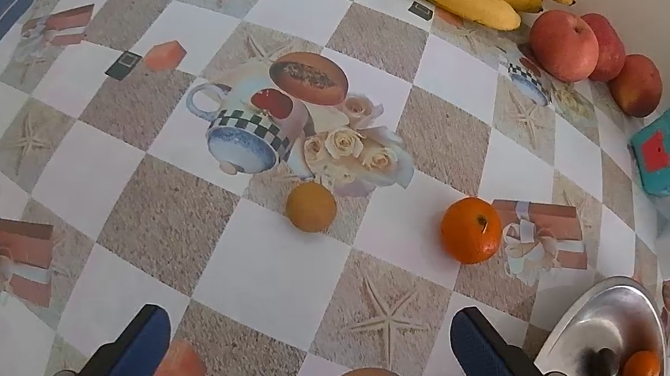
How much distance separates the camera from the orange located at [471, 231], in inches? A rough figure will do. Answer in JSON.
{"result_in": 6}
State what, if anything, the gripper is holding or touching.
The gripper does not appear to be holding anything; its dark fingertips are apart at the bottom of the view.
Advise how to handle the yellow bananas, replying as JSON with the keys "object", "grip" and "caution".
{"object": "bananas", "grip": "gentle, with the fingers closing across the curved body", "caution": "avoid squeezing hard, since the fruit bruises easily"}
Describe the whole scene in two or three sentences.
A table is covered with a checkered cloth printed with starfish, roses and a cup. A bright orange citrus fruit and a smaller tan round item sit in the middle, with bananas and reddish fruit towards the top right. A shiny metal dish holding a few items is at the lower right, and two dark gripper fingertips show at the bottom edge.
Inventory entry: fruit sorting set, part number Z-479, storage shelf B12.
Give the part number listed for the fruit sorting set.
The part number listed for the fruit sorting set is Z-479.
will need to grip the small brown fruit located at [311, 206], how wide is it
(Unit: inches) A rough figure will do. Answer in JSON.
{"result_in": 1}
